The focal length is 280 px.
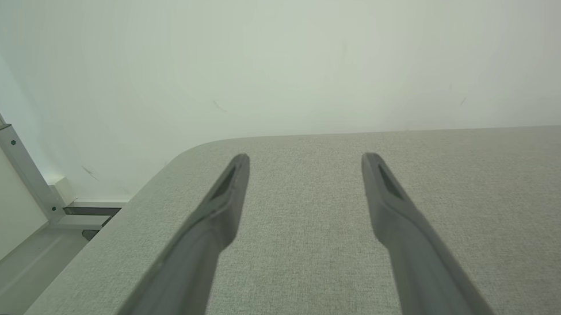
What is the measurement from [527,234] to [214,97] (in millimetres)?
659

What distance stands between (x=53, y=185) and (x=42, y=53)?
41.2cm

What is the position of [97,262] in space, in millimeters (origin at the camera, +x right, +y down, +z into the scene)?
(-211, 121, 334)

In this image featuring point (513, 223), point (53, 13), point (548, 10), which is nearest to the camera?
point (513, 223)

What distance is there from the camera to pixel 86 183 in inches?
37.76

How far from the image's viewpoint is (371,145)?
1.509ft

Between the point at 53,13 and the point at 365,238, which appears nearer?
the point at 365,238

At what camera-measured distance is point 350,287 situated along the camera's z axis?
0.248 meters

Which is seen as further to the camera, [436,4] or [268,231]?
[436,4]

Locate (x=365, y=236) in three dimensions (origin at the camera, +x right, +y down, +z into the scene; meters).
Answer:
(0.089, 0.083, 0.290)

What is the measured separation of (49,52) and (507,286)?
1.026 m

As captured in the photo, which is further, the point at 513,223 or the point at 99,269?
the point at 99,269

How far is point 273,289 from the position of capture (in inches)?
10.17

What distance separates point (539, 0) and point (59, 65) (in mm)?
1128

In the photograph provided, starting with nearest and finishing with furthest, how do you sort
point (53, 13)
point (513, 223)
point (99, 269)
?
point (513, 223), point (99, 269), point (53, 13)

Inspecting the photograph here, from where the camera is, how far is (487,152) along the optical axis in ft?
1.282

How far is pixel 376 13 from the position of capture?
56.2 centimetres

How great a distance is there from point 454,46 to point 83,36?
0.871 meters

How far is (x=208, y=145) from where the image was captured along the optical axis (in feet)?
1.950

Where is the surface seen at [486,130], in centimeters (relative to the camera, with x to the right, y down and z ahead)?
(35.7, -4.6, 45.7)

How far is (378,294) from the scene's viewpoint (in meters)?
0.238

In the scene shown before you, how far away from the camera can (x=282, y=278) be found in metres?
0.266

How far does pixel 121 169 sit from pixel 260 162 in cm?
63.2
